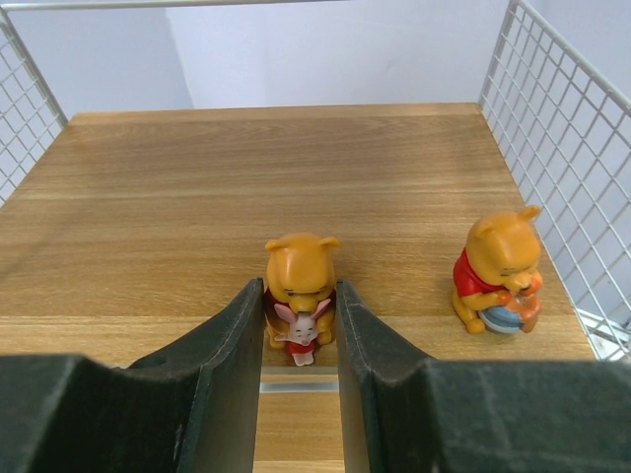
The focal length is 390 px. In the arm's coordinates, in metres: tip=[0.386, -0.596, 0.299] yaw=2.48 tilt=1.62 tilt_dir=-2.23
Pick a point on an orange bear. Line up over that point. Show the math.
Orange bear: at (301, 268)
Where the gripper would land: (301, 289)
Gap right in the picture ≈ 0.002 m
Gap up in the picture ≈ -0.010 m, ignoring height (the point only appears above the landing spot because of the viewpoint)
Picture right, in the arm's axes = (cos(yaw), sin(yaw)) = (cos(2.48), sin(2.48)) = (-0.789, 0.614)
Picture up, in the arm's axes = (-sin(yaw), cos(yaw)) = (-0.614, -0.789)
Move = gap right × picture right + gap up × picture up = 0.002 × (-0.789, 0.614) + (-0.010) × (-0.614, -0.789) = (0.005, 0.009) m
Target = tip + move = (0.386, -0.596) + (0.005, 0.009) = (0.391, -0.587) m
Distance to move = √(0.005² + 0.009²) = 0.010 m
Already lined up (within 0.02 m)? 0.010 < 0.02, so yes
